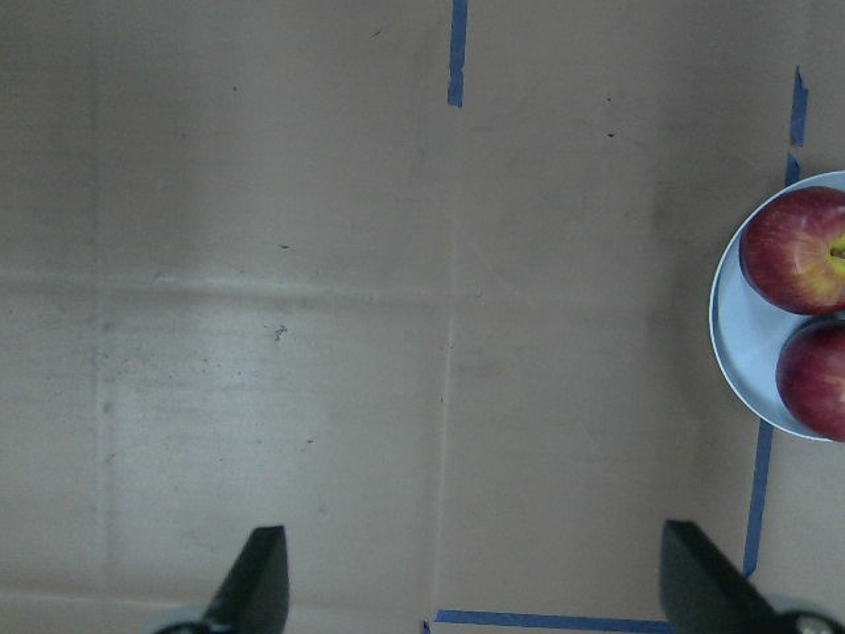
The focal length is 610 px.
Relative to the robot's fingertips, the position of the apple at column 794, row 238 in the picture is higher.
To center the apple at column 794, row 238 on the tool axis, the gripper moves 20 centimeters to the right and 8 centimeters up.
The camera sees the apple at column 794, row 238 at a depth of 35 centimeters.
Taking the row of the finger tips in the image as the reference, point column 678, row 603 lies below it.
